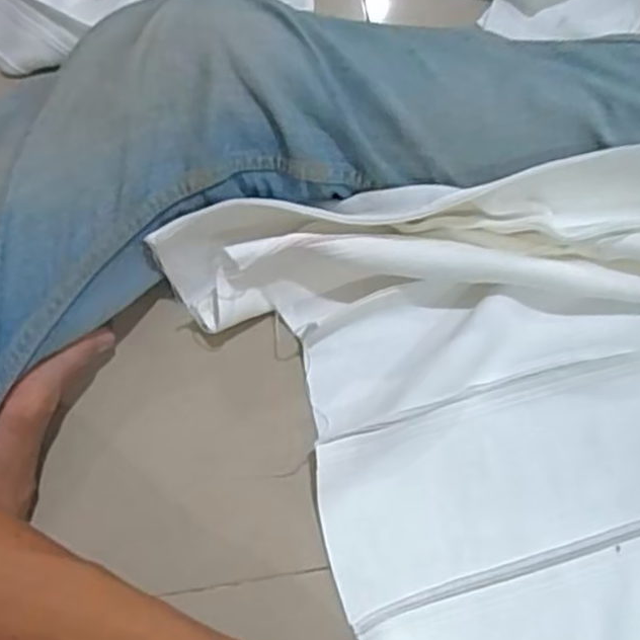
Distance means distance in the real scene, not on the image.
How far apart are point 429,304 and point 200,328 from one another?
0.15 m

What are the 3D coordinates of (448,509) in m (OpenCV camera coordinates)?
(0.080, 0.117, 0.432)

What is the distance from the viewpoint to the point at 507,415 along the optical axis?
1.477ft

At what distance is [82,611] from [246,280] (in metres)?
0.22

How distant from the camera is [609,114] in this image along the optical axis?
467 millimetres

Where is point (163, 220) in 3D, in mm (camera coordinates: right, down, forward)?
(-92, -59, 445)

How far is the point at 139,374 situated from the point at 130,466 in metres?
0.06

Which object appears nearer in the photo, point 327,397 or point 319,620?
point 319,620

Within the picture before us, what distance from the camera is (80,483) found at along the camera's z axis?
0.45 meters

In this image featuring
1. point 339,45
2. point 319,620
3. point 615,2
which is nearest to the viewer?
point 319,620

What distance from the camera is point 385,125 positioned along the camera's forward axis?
18.06 inches

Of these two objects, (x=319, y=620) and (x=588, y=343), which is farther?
(x=588, y=343)

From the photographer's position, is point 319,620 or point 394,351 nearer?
point 319,620

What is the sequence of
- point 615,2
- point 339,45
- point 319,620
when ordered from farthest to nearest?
point 615,2, point 339,45, point 319,620

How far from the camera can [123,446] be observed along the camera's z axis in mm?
463

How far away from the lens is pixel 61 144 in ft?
1.38

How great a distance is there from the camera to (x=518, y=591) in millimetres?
410

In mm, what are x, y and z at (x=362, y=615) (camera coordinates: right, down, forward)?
(25, 171, 407)

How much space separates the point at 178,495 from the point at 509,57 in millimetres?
358

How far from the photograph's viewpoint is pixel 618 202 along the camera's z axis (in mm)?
477

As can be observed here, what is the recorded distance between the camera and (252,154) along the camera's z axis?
18.11 inches

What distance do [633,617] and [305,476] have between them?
212mm

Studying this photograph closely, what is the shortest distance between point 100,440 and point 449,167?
0.28m
